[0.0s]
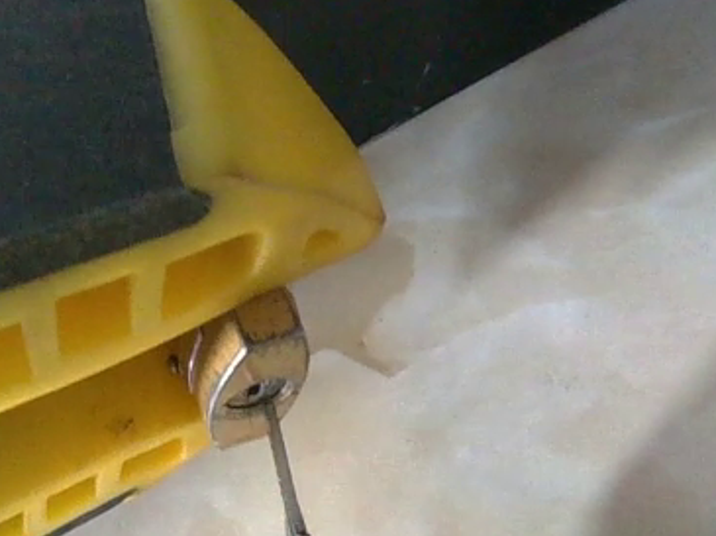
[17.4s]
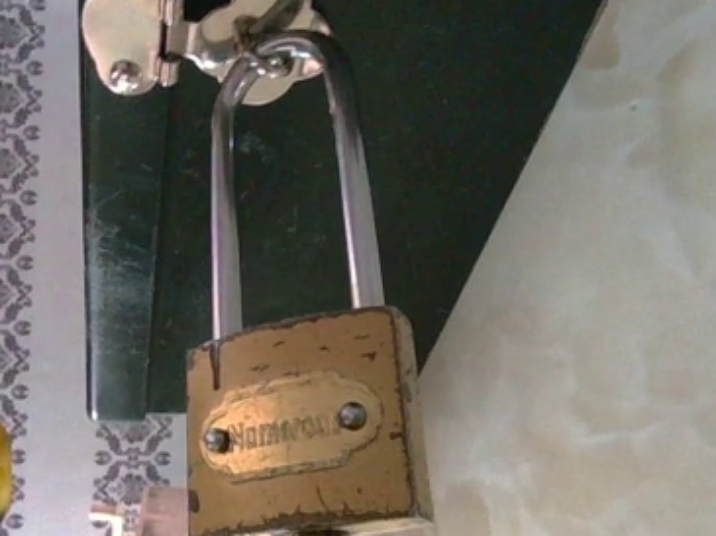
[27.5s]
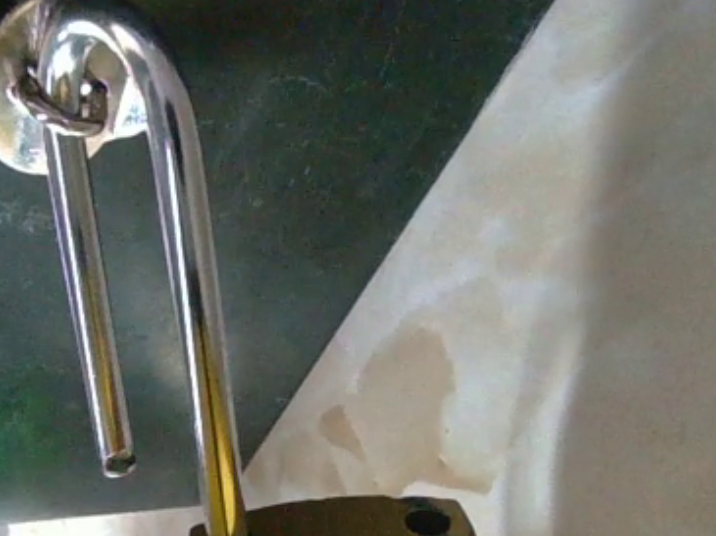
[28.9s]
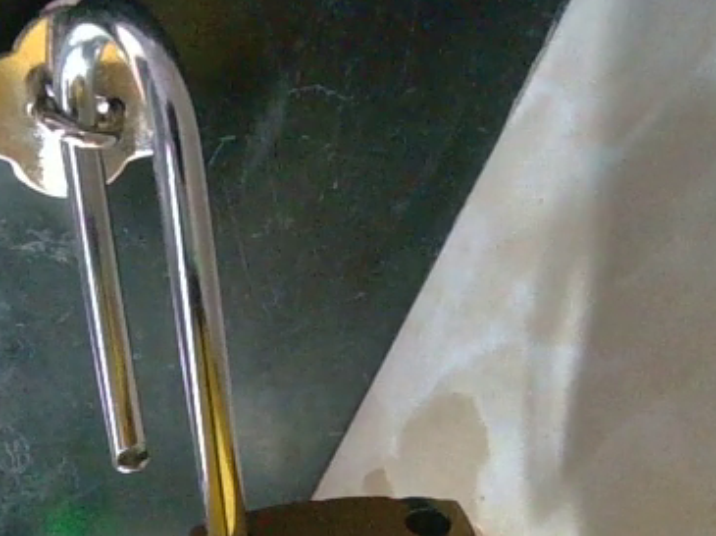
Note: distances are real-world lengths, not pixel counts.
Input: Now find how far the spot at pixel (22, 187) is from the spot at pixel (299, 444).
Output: 3.0 in.
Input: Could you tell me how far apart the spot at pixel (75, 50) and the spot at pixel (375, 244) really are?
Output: 2.2 in.
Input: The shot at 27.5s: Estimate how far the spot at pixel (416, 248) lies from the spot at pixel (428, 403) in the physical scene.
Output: 0.9 in.
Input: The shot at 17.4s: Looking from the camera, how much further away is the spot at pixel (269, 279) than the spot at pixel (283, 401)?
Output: 3.5 in.
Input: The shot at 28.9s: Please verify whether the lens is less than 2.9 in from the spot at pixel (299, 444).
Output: No.
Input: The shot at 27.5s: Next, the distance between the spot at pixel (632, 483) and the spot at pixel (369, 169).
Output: 2.1 in.
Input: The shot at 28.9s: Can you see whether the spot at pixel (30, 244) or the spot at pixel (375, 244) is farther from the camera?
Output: The spot at pixel (375, 244).
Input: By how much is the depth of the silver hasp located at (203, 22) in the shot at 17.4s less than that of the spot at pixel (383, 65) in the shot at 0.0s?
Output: 1.0 in.
